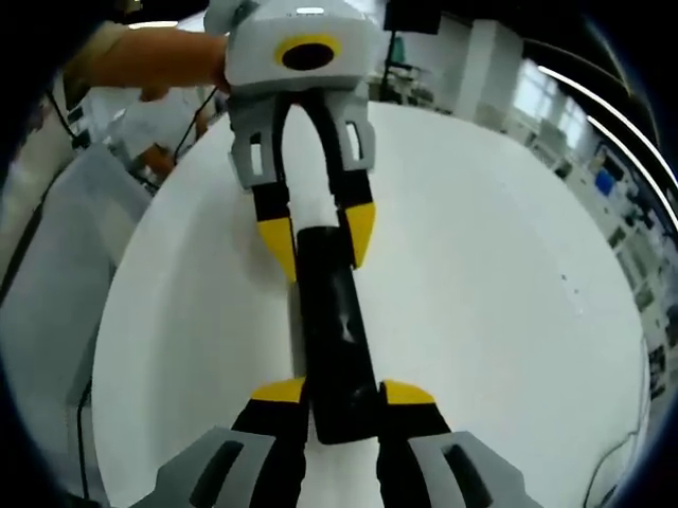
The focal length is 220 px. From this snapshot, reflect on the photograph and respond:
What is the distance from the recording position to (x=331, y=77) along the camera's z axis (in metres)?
0.092

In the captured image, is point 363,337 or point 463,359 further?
point 463,359

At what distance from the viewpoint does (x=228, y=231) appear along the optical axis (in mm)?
212

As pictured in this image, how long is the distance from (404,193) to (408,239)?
0.273ft

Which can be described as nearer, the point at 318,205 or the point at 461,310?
the point at 461,310

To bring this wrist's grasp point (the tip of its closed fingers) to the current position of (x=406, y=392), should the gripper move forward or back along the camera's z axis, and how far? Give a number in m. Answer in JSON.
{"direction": "back", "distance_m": 0.041}

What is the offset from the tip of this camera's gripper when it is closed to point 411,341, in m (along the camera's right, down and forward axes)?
(0.043, -0.001, 0.033)

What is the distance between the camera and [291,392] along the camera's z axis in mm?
87

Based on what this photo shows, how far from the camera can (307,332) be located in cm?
12.7

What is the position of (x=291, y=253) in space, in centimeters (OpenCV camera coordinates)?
(-3.2, -1.1, 14.6)

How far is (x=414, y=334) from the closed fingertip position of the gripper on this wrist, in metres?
0.058

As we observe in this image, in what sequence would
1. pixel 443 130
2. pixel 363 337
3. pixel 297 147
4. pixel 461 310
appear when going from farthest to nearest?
pixel 443 130
pixel 297 147
pixel 461 310
pixel 363 337

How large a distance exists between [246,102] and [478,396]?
0.869 feet

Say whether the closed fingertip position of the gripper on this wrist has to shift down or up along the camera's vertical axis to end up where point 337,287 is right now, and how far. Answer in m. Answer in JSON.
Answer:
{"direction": "up", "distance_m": 0.045}

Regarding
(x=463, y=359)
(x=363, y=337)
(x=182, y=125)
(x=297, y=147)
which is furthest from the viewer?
(x=182, y=125)

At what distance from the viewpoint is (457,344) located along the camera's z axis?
0.521 ft

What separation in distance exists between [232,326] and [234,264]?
61 mm

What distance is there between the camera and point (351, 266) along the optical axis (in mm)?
158

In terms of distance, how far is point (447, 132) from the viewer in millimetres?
461

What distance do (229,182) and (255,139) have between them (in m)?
0.183

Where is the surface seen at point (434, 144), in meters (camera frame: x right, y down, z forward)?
(0.198, -0.266, 0.389)

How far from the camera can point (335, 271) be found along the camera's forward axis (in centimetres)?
14.7

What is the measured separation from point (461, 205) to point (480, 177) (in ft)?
0.461

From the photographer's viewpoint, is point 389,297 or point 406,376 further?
point 389,297

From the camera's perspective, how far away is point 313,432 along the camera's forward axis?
119 millimetres

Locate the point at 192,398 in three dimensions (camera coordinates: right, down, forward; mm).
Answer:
(-111, 95, 120)

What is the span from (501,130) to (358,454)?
378.5cm
